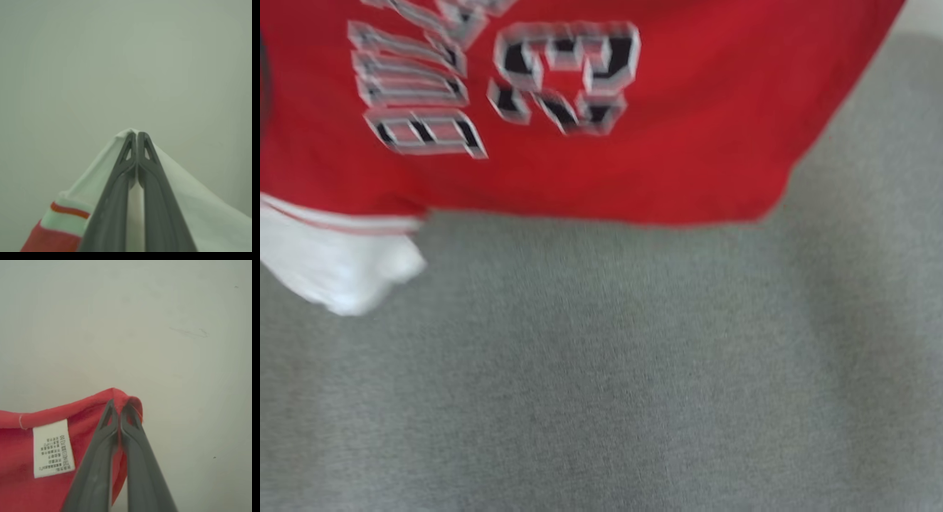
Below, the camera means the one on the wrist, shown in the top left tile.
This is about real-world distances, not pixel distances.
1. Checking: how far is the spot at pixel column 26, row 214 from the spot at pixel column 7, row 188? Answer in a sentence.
I get 6.8 cm.
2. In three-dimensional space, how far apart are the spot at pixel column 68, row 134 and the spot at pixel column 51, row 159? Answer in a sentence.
My estimate is 6.6 cm.
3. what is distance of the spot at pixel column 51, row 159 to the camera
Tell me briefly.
Depth: 38.0 cm.
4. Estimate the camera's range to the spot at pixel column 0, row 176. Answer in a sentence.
That's 34.9 cm.
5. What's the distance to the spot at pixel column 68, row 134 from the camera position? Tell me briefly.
Depth: 39.5 cm.
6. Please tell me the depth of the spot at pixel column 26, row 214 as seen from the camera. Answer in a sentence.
It's roughly 35.6 cm from the lens.
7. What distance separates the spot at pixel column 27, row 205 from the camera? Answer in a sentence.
The spot at pixel column 27, row 205 sits about 35.8 cm away.
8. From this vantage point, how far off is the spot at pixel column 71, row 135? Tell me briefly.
Maybe 39.7 cm.
